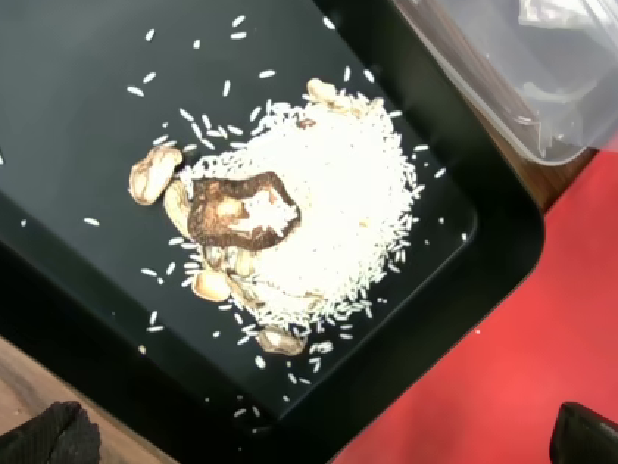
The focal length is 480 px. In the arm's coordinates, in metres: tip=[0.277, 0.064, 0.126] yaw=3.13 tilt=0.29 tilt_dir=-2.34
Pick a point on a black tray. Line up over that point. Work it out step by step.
Black tray: pixel (5, 68)
Going straight down, the gripper lands at: (265, 267)
Offset right in the picture: about -0.098 m
Offset up in the picture: about 0.081 m
Picture right, in the arm's axes = (cos(yaw), sin(yaw)) = (cos(3.13), sin(3.13)) = (-1.000, 0.012)
Picture up, in the arm's axes = (-sin(yaw), cos(yaw)) = (-0.012, -1.000)
Move = offset right * picture right + offset up * picture up = -0.098 * (-1.000, 0.012) + 0.081 * (-0.012, -1.000) = (0.097, -0.082) m
New position = tip + move = (0.277, 0.064) + (0.097, -0.082) = (0.374, -0.018) m
Length of the move = sqrt(0.097^2 + (-0.082)^2) = 0.127 m
Lined up before moving (within 0.02 m)? 0.127 >= 0.02, so no
